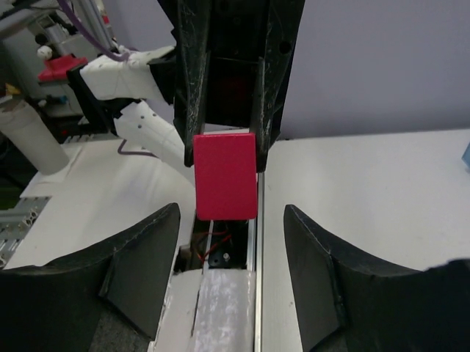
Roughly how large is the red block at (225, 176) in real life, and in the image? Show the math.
Physical size ≈ 4.4 cm
Edges: (224, 132), (227, 220)
Size in pixels = √((227 - 224)² + (220 - 132)²) = 88 px
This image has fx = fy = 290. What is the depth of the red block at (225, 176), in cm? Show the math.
Depth = focal length · physical size / size in pixels = 290 · 4.4 / 88 = 14.5 cm
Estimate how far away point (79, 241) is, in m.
0.59
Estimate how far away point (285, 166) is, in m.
0.67
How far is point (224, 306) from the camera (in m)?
0.46
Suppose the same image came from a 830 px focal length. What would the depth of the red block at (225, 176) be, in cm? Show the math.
Depth = focal length · physical size / size in pixels = 830 · 4.4 / 88 = 41.5 cm
